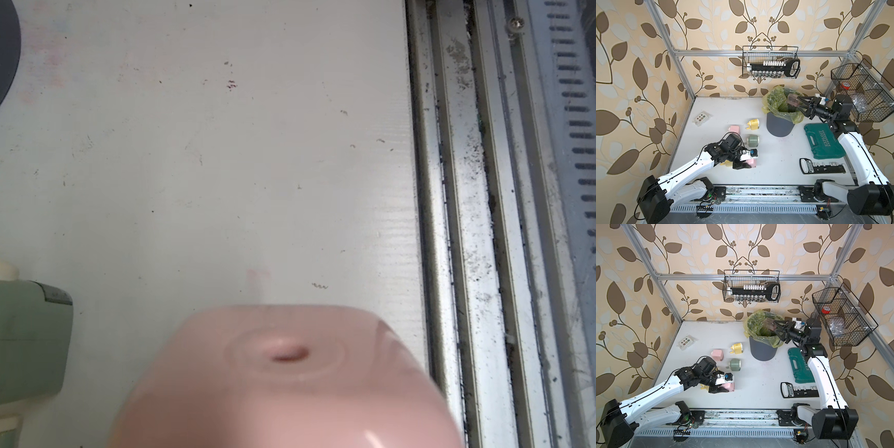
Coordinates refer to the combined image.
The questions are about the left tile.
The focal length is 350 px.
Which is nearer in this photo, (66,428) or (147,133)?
(66,428)

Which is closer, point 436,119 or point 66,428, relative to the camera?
point 66,428

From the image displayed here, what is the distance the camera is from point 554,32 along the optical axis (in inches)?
11.05

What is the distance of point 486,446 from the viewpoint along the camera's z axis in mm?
201

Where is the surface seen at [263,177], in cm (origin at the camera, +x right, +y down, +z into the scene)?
(-2.5, -3.1, 24.6)

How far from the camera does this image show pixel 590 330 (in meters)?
0.218

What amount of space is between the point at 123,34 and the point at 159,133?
0.091 m

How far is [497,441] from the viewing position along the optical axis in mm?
202

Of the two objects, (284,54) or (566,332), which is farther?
(284,54)

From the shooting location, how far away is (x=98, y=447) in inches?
7.68

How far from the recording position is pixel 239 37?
0.914ft

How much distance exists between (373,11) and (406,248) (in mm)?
184

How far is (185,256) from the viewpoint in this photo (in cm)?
22.8

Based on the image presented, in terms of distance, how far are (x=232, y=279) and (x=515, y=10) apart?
0.294 meters

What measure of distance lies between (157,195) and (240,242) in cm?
6.8

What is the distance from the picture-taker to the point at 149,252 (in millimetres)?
229

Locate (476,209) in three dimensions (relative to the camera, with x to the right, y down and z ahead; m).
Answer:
(0.122, -0.009, 0.241)
